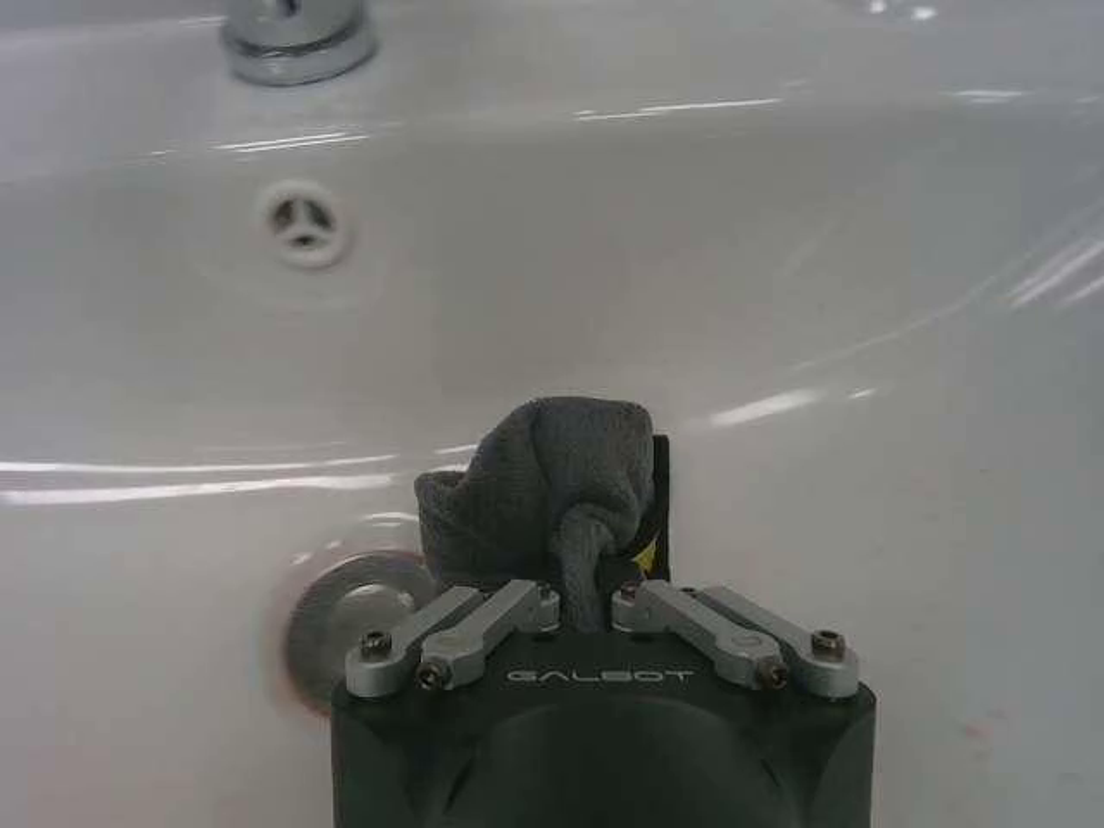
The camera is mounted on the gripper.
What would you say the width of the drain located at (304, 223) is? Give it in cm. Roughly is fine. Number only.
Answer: 3
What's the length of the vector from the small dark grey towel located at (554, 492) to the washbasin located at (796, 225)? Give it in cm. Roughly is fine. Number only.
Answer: 14
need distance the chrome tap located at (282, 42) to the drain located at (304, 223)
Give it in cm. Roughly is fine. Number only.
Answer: 6
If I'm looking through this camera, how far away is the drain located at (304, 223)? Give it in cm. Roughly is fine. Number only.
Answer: 23
